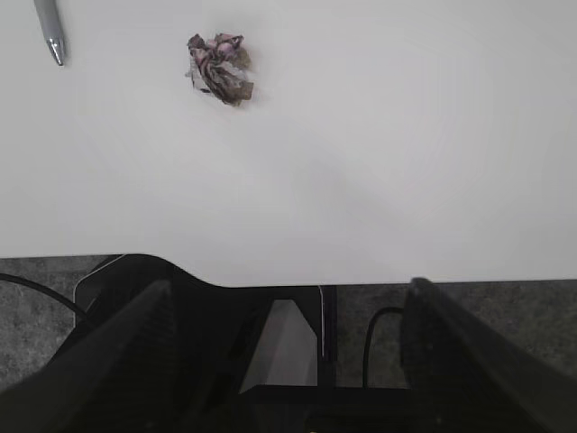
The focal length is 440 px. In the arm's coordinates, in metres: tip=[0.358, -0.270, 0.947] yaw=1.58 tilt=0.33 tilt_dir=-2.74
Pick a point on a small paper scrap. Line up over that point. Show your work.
Small paper scrap: pixel (219, 60)
Going straight down, the gripper lands at: (314, 206)
Offset right in the picture: about -0.056 m
Offset up in the picture: about 0.090 m
Picture right, in the arm's axes = (cos(yaw), sin(yaw)) = (cos(1.58), sin(1.58)) = (-0.009, 1.000)
Picture up, in the arm's axes = (-sin(yaw), cos(yaw)) = (-1.000, -0.009)
Move = offset right * picture right + offset up * picture up = -0.056 * (-0.009, 1.000) + 0.090 * (-1.000, -0.009) = (-0.089, -0.057) m
Target = tip + move = (0.358, -0.270) + (-0.089, -0.057) = (0.269, -0.327) m
Distance to move = sqrt((-0.089)^2 + (-0.057)^2) = 0.106 m
Lined up already (within 0.02 m)? 0.106 >= 0.02, so no
